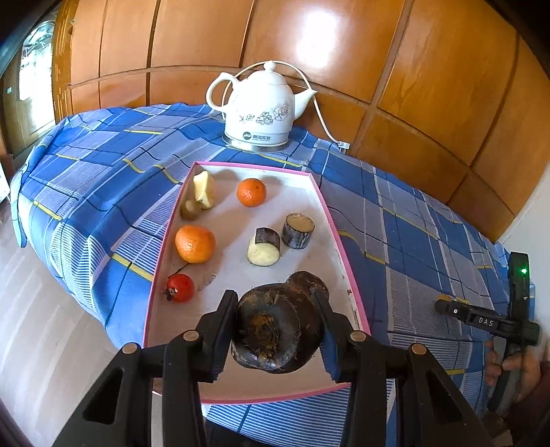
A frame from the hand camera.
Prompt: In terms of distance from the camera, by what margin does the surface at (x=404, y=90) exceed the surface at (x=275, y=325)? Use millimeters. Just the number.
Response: 274

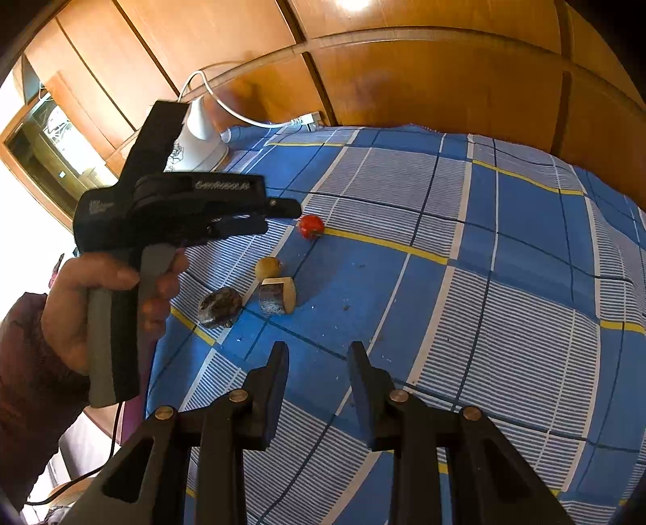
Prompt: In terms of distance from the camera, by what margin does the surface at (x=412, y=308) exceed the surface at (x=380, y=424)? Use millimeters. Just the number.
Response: 117

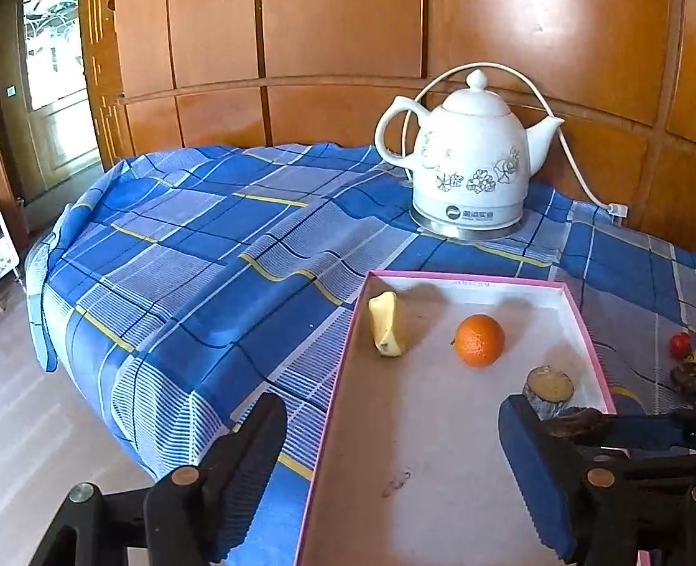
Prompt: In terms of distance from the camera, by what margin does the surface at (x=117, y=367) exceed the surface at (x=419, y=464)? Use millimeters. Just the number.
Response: 93

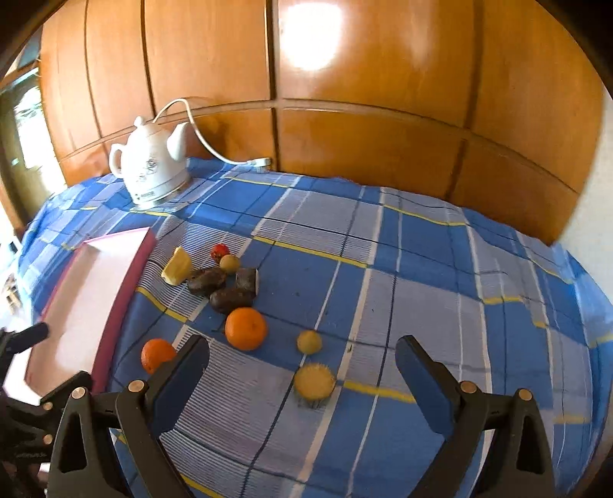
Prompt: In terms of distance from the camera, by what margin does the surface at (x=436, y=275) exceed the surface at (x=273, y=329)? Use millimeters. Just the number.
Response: 44

